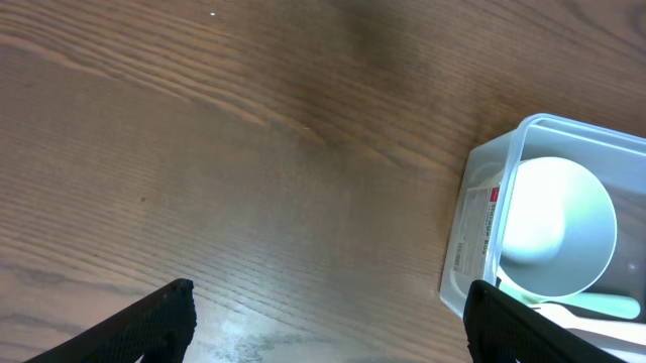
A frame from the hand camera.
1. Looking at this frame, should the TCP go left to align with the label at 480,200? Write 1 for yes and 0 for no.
0
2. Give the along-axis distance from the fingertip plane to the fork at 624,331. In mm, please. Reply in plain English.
Counting only the direction the gripper points, the fork at 624,331 is ahead of the jaw tips by 167 millimetres.
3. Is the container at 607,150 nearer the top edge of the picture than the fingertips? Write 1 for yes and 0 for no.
1.
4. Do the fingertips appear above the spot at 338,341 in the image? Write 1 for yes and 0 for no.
1.
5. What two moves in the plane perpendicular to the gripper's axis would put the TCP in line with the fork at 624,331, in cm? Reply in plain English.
To line the gripper up with the fork at 624,331 in its own frame, it should move 31.2 centimetres right and 21.8 centimetres down.
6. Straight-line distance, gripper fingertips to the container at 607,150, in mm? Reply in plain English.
Distance from the claw tips to the container at 607,150 is estimated at 305 millimetres.
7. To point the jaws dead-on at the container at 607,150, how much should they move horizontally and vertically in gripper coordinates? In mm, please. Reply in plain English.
To center the container at 607,150 on the tool axis, the gripper moves 239 millimetres right and 25 millimetres down.
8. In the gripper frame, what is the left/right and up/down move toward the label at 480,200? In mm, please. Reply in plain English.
The alignment correction needed for the label at 480,200 in the gripper's own frame is 135 millimetres right and 66 millimetres down.
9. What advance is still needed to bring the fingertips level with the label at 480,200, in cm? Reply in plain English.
To be level with the label at 480,200, the gripper must still advance 17.7 centimetres.
